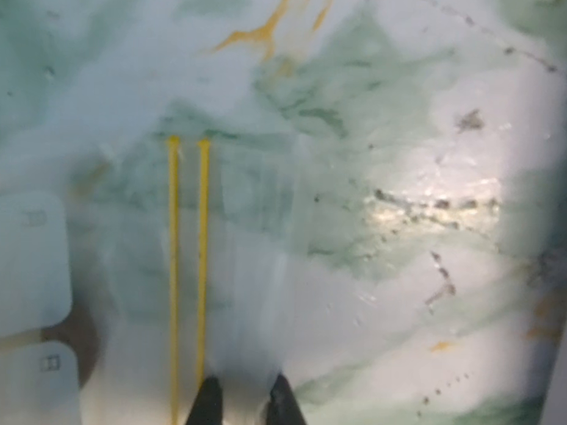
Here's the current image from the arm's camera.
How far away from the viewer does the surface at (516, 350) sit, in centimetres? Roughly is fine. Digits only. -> 10
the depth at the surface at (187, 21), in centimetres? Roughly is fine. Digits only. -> 6
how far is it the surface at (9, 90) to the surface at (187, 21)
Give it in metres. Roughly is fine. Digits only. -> 0.03
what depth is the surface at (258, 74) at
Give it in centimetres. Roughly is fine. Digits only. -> 7
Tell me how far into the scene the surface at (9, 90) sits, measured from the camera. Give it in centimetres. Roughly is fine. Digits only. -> 7
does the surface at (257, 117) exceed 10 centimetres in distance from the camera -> No.
